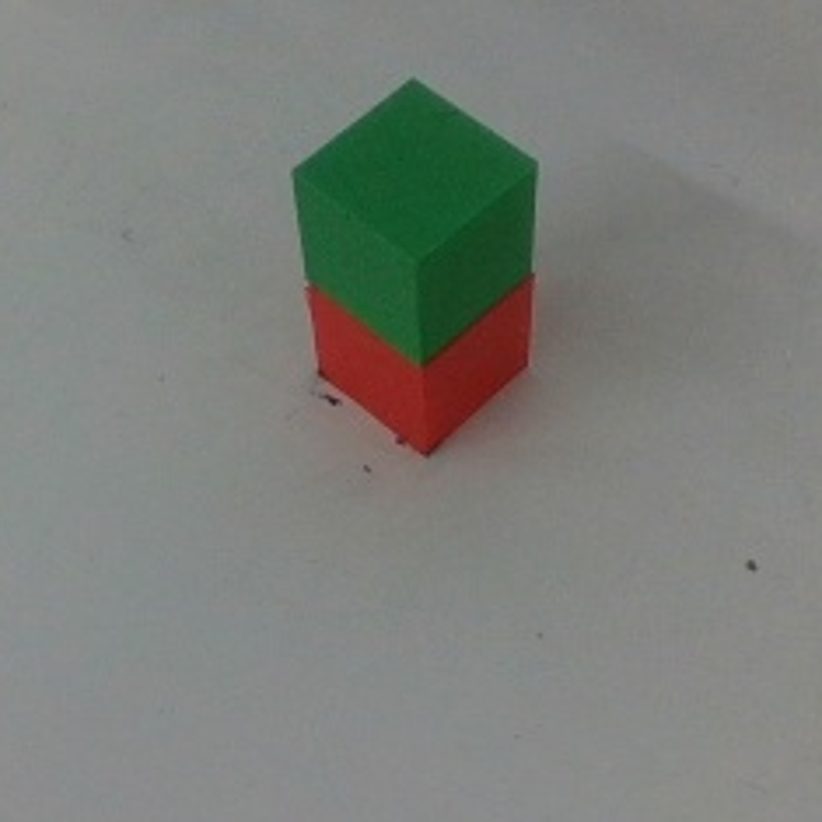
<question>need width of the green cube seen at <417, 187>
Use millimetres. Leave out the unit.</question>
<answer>68</answer>
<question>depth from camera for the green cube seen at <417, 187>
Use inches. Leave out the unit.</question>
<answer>17.1</answer>
